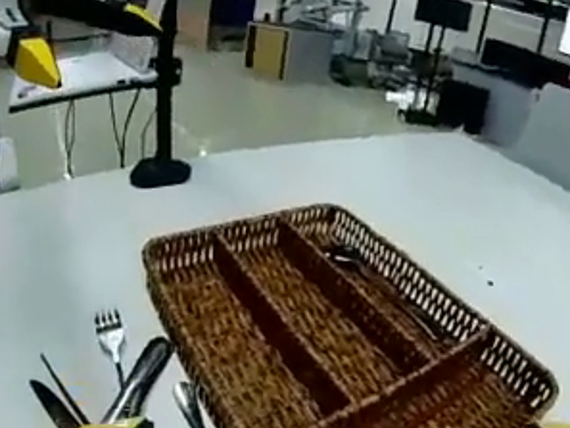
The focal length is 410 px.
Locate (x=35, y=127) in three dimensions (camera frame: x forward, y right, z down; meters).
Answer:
(3.126, -2.269, -0.823)

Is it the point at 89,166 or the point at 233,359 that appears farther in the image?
the point at 89,166

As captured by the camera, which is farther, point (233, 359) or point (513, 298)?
point (513, 298)

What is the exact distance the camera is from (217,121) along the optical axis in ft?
11.429

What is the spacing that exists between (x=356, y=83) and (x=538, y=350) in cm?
557.5

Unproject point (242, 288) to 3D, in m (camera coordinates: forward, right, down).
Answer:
(0.397, -0.042, 0.073)

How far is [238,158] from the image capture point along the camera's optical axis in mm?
748

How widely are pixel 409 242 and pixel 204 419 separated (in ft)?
1.253

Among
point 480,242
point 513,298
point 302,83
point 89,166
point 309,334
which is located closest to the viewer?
point 309,334

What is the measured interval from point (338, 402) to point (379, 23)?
246.55 inches

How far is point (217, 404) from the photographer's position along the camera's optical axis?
266 mm

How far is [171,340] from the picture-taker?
0.350 metres

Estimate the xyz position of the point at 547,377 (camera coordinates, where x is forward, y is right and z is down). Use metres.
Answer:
(0.283, 0.231, 0.142)

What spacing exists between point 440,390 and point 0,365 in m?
0.413

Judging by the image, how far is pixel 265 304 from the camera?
1.175ft

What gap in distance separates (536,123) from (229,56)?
6.293 metres

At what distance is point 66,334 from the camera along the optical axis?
1.127 ft

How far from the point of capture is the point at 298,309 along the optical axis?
405mm

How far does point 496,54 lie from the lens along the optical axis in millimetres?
4086

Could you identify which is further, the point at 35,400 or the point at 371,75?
the point at 371,75

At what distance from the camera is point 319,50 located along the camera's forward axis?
5043 millimetres

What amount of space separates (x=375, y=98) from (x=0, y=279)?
5.126 meters

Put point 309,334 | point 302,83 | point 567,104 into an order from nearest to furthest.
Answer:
point 309,334, point 567,104, point 302,83
